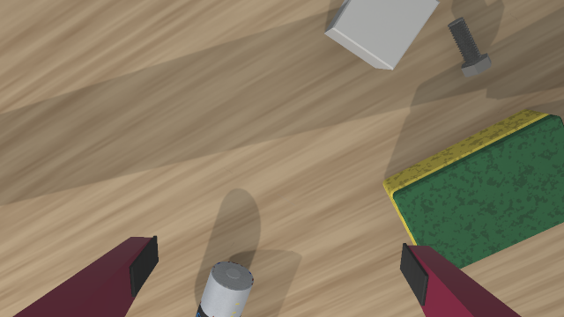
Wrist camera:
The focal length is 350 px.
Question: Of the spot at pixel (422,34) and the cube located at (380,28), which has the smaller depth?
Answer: Pretty sure it's the cube located at (380,28).

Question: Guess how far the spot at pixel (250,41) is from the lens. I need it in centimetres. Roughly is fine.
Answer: Close to 18 centimeters.

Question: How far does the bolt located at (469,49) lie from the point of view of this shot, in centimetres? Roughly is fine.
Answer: Close to 17 centimeters.

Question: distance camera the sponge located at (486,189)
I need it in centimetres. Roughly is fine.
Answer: It's 18 centimeters away.

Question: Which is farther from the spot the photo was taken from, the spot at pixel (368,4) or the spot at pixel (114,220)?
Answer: The spot at pixel (114,220), I'd say.

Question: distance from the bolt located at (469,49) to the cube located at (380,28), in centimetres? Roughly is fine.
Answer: Approximately 6 centimeters.

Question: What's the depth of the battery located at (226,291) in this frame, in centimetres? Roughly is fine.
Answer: Estimated at 19 centimeters.

